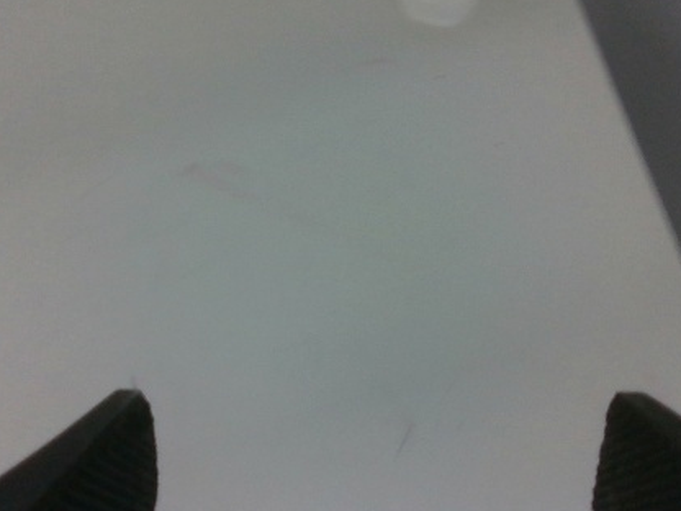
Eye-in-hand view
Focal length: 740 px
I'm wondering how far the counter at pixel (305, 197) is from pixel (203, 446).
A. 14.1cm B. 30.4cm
A.
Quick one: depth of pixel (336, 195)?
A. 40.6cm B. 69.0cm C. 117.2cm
A.
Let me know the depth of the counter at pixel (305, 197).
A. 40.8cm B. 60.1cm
A.
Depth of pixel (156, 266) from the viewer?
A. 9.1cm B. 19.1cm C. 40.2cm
C.
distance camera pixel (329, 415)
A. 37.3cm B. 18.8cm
A.
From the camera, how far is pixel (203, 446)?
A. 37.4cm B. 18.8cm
A.
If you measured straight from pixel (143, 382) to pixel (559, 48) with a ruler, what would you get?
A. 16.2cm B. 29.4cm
B.
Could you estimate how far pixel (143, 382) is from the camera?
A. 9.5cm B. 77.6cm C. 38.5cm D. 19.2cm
C.
